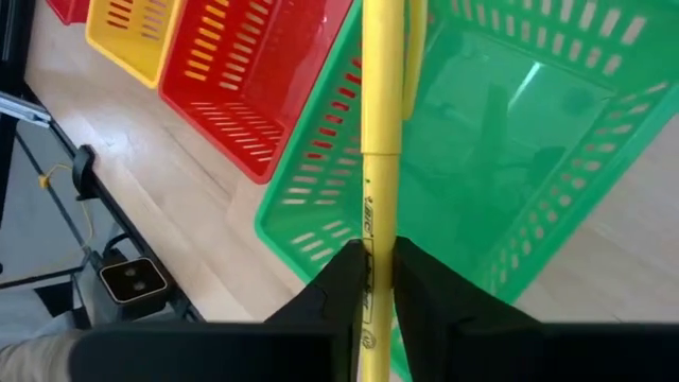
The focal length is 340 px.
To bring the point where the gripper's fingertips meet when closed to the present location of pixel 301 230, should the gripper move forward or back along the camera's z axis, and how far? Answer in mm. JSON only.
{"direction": "forward", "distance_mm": 67}

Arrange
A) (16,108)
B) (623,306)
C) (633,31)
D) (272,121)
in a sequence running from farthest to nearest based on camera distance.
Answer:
(16,108) > (272,121) > (623,306) > (633,31)

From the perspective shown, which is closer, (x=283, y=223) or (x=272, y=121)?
(x=283, y=223)

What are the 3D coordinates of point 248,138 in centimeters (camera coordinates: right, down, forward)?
(-5.6, -3.2, 20.4)

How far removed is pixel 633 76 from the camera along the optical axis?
12.4cm

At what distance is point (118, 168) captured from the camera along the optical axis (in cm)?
36.1

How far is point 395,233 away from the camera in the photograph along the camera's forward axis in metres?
0.094

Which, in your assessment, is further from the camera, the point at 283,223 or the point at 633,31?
the point at 283,223

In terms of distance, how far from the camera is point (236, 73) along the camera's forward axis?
0.241 meters

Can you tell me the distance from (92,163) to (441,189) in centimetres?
40.2

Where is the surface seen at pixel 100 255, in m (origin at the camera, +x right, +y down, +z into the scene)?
(-0.233, 0.060, 0.327)

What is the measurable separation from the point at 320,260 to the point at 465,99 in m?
0.107

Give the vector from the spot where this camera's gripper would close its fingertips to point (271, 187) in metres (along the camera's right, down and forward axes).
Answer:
(-0.044, -0.021, 0.053)

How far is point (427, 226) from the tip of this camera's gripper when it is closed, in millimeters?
83

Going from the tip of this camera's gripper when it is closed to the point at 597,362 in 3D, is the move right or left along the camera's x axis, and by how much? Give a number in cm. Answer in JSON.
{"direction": "right", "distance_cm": 1.6}

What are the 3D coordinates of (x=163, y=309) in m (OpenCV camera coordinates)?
(-0.160, 0.105, 0.306)

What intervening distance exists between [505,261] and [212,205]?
0.221 meters

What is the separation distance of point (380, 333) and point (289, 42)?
197 mm

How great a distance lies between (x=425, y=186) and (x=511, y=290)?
0.073 meters

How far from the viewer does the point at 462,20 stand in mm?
167

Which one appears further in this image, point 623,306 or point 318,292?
point 623,306

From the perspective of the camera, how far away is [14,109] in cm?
44.5

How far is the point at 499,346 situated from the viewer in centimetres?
4.6

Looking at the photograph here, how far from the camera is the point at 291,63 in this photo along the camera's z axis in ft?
0.746

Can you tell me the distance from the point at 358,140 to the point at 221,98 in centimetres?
11.6

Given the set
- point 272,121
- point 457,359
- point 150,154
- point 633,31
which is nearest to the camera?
point 457,359

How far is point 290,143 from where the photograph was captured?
156 mm
